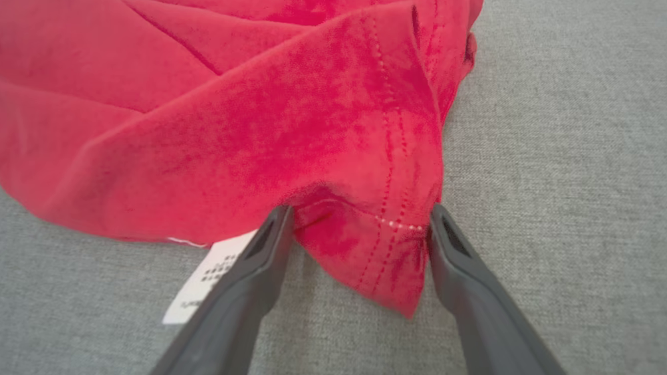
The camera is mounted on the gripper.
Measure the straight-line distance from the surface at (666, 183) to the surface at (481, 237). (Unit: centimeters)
approx 7.2 cm
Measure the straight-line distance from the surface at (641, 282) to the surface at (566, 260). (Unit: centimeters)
approx 2.2 cm
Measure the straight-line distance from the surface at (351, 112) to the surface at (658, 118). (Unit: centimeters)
approx 13.0 cm
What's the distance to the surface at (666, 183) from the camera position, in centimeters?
10.4 cm, roughly.
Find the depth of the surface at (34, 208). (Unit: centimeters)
Close to 15.6 cm.
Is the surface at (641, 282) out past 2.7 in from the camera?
yes
